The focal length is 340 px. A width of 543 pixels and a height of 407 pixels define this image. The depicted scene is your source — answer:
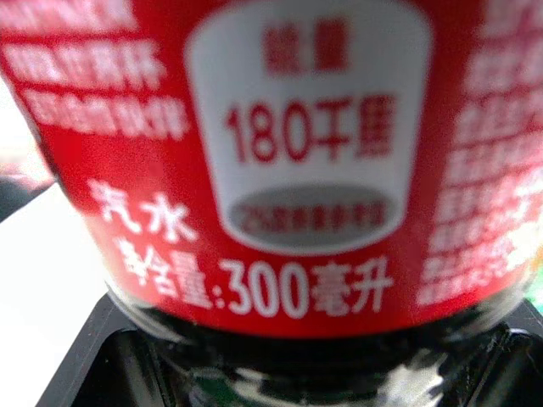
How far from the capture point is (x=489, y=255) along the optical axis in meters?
0.082

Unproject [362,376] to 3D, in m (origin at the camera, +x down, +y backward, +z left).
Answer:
(0.039, -0.075, -0.020)

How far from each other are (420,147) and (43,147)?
0.243 ft

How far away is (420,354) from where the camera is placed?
0.268 feet

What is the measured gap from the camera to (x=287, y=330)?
6.9 cm

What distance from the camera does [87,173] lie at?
0.063 meters

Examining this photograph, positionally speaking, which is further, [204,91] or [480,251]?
[480,251]

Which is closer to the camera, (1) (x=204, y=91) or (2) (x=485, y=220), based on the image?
(1) (x=204, y=91)

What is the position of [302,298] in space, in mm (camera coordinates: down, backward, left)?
(19, -65, -6)

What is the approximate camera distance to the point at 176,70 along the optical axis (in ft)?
0.162

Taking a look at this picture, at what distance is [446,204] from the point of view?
7.0 cm

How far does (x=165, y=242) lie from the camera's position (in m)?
0.065

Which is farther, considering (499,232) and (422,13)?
(499,232)

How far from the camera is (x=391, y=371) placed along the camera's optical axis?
0.258 feet

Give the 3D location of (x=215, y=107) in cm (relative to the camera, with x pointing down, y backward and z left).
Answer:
(-1.5, -5.1, 0.9)

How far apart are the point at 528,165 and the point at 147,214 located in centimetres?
8.0

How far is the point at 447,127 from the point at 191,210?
5.0 cm

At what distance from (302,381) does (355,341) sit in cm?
1.6

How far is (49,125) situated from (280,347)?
6.3cm

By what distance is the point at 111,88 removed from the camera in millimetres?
53
